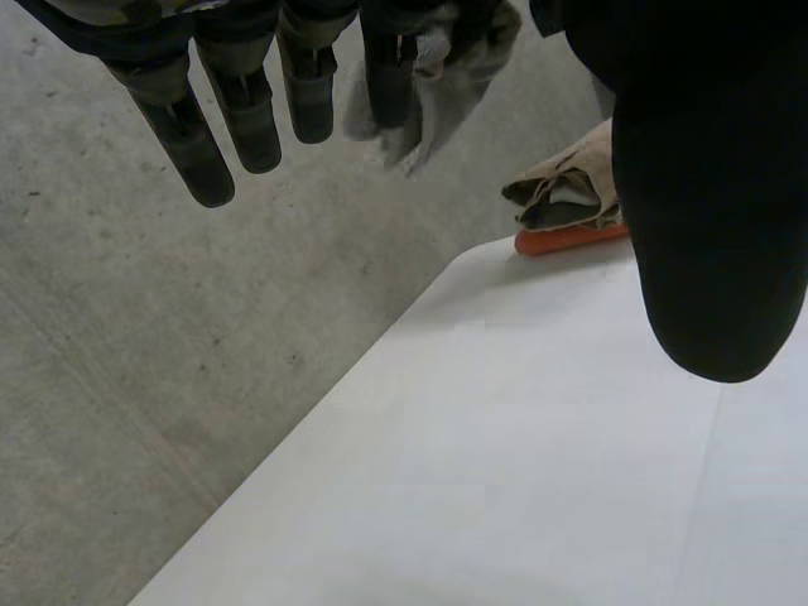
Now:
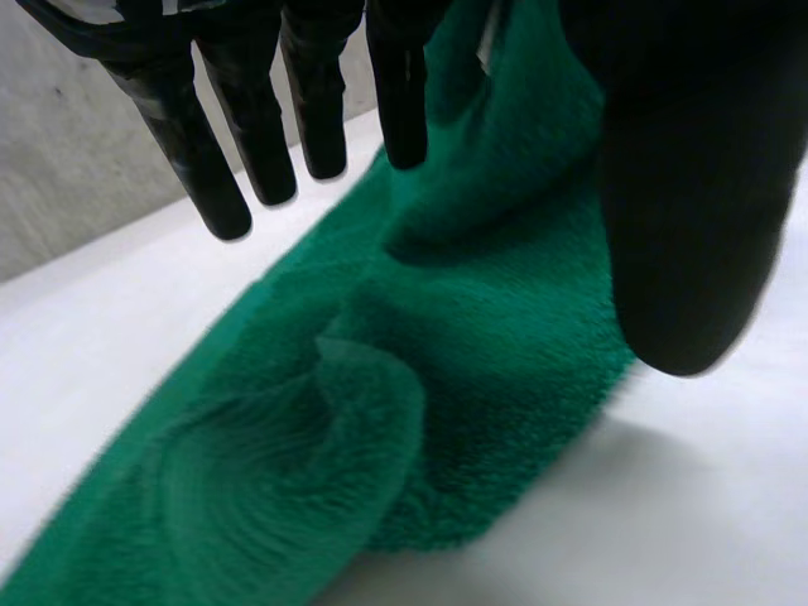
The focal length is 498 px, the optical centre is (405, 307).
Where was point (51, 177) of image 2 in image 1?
[207, 438]
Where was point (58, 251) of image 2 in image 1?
[220, 498]
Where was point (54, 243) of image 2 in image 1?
[217, 492]
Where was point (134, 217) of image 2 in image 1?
[270, 448]
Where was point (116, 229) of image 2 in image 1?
[259, 463]
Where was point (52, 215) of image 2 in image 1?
[212, 469]
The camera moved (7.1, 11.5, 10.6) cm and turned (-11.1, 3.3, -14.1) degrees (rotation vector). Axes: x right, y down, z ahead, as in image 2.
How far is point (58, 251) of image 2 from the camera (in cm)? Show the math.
Same point in image 1: (220, 498)
Lens distortion: small
Without the rotation = (220, 498) rotated by (11.1, -3.3, 14.1) degrees = (167, 346)
Disparity in x = 167 - 58 = 109 px
Pixels from centre = 167 - 405 = -238 px
Depth = (focal length × move right - pixels from centre × move ahead) / disparity = (498 × 7.1 - (-238) × 10.6) / 109 = (3535.8 - (-2522.8)) / 109 = 6058.6 / 109 = 55.6 cm
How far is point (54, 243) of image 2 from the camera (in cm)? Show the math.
Same point in image 1: (217, 492)
Lens distortion: small
Without the rotation = (217, 492) rotated by (11.1, -3.3, 14.1) degrees = (165, 340)
Disparity in x = 165 - 54 = 111 px
Pixels from centre = 165 - 405 = -240 px
Depth = (focal length × move right - pixels from centre × move ahead) / disparity = (498 × 7.1 - (-240) × 10.6) / 111 = (3535.8 - (-2544)) / 111 = 6079.8 / 111 = 54.8 cm
